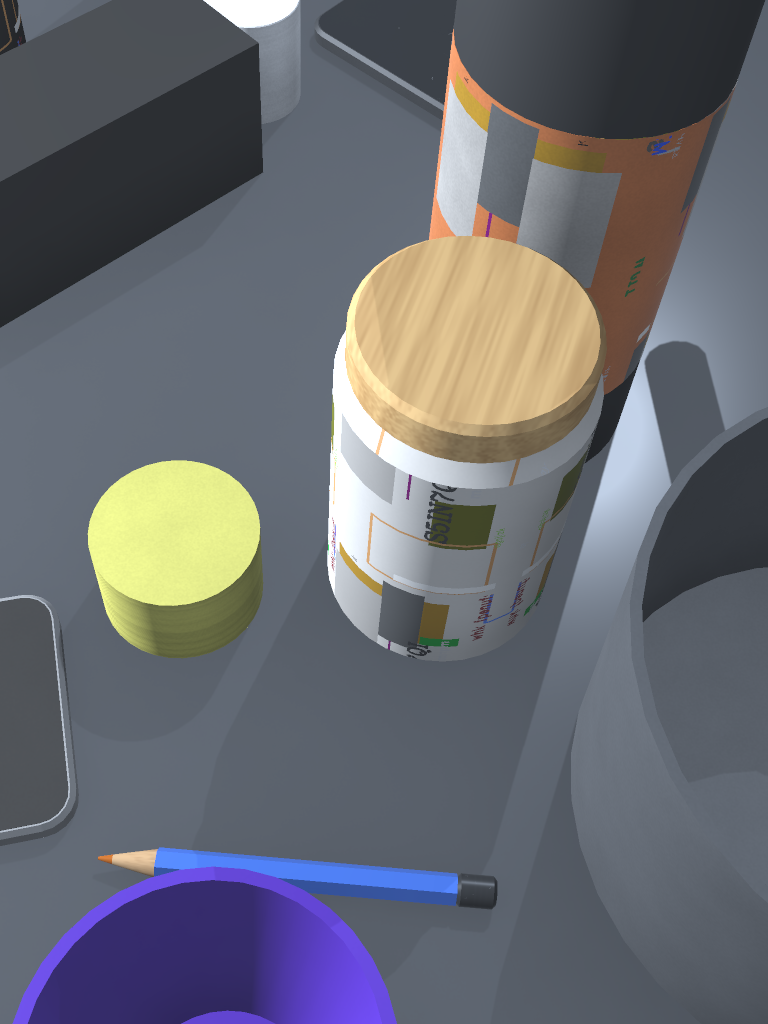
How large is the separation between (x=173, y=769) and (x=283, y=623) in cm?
5.8

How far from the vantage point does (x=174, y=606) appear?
370 mm

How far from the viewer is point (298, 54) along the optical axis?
0.52 meters

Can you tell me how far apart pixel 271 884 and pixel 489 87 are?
0.655 feet

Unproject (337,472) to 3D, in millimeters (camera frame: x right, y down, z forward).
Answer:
(-13, -11, 351)

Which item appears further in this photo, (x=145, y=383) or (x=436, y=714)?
(x=145, y=383)

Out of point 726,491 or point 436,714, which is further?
point 436,714

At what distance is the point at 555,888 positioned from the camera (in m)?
0.37

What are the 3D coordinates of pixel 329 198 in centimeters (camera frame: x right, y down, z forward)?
(-2.2, -12.5, 51.1)

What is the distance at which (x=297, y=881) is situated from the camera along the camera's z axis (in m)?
0.35

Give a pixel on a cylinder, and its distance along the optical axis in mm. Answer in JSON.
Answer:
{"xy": [178, 558], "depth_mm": 378}

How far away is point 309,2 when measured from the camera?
0.58 metres

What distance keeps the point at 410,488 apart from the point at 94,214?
0.21 m

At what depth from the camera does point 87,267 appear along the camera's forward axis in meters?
0.48

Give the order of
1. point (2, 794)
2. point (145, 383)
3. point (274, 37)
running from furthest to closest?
point (274, 37) > point (145, 383) > point (2, 794)

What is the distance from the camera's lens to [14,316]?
1.534 ft

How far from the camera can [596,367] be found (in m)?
0.31

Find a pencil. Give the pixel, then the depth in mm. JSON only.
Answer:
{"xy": [327, 876], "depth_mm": 356}

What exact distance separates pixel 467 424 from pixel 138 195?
0.741ft
